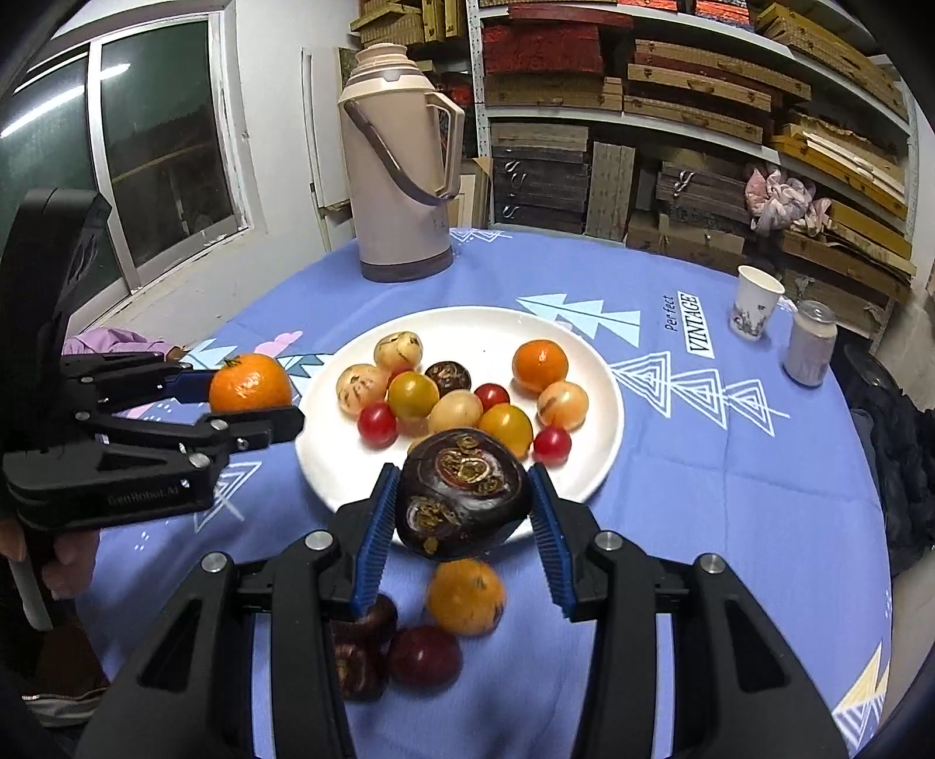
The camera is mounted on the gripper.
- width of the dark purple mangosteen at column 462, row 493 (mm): 41
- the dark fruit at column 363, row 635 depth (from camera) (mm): 148
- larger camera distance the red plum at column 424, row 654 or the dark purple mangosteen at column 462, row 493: red plum
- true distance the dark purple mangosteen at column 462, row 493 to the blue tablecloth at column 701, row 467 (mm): 240
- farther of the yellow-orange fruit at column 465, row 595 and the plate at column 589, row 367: plate
